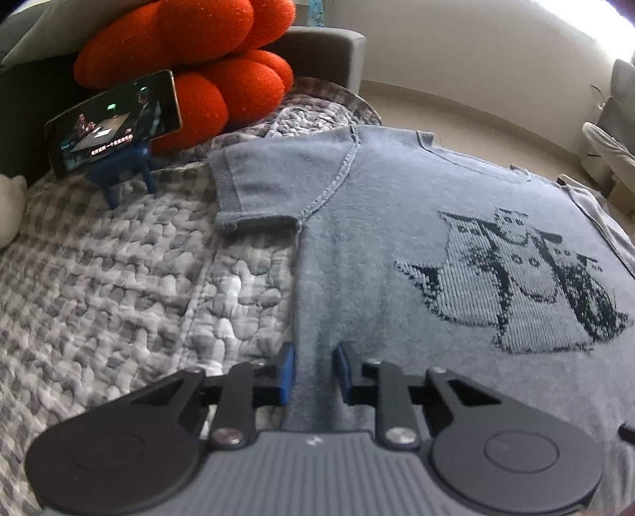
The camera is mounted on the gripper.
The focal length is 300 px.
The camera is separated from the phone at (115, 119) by 237 mm.
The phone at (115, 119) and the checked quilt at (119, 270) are 172 mm apart.
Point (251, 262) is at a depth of 218 mm.
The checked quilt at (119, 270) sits 230 mm from the camera.
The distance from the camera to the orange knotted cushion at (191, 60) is 295 mm.
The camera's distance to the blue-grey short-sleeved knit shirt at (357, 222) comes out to 239 mm.
